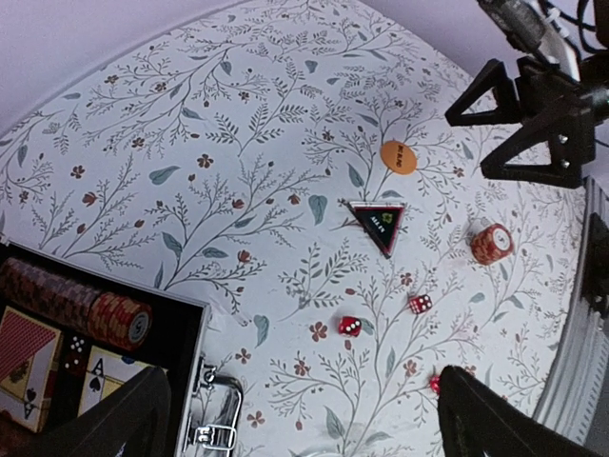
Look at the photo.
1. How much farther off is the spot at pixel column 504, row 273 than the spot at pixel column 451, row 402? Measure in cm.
~25.9 cm
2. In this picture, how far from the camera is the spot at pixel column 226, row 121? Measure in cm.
~34.8 cm
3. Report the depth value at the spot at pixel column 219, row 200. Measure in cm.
~30.6 cm
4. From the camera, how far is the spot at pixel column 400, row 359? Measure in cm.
~27.5 cm
